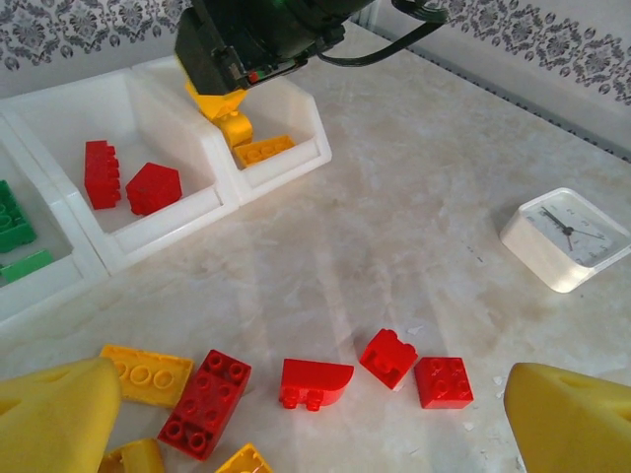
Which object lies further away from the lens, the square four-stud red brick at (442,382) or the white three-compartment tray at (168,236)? white three-compartment tray
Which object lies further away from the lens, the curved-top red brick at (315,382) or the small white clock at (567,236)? small white clock
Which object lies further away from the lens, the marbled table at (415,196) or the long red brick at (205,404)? marbled table
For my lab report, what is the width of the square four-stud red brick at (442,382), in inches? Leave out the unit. 1.4
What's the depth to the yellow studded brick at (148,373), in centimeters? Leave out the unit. 26.3
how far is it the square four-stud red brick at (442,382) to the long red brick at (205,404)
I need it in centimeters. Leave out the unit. 16.0
